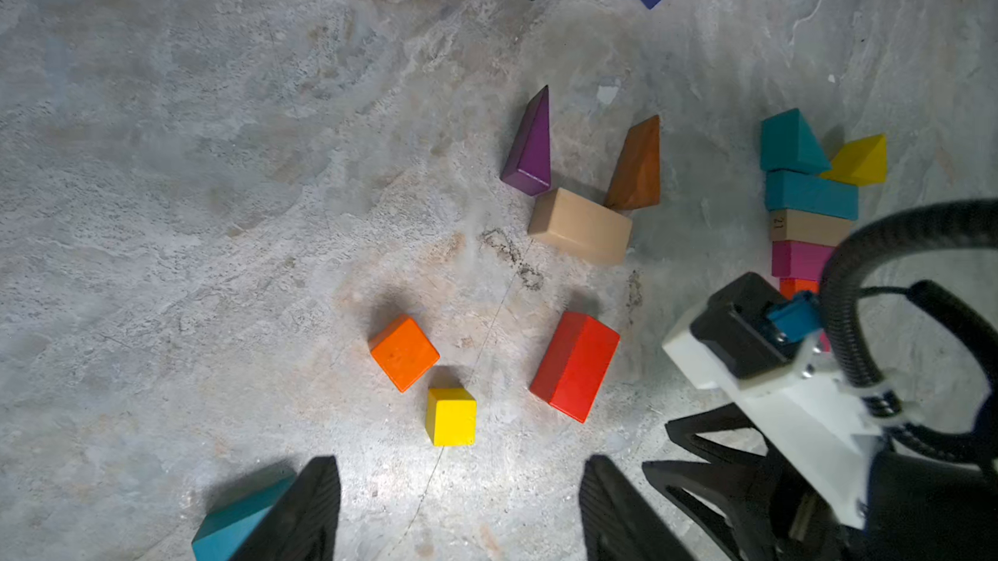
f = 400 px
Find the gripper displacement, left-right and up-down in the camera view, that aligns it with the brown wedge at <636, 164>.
12.6 centimeters right, then 1.3 centimeters up.
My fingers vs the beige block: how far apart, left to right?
8.1 centimeters right.
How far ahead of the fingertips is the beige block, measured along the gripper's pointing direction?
17.1 centimeters.
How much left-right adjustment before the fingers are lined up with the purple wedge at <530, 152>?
4.6 centimeters right.
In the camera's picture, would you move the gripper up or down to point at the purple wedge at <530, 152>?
Up.
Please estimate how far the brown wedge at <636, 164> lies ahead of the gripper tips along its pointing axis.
20.9 centimeters.
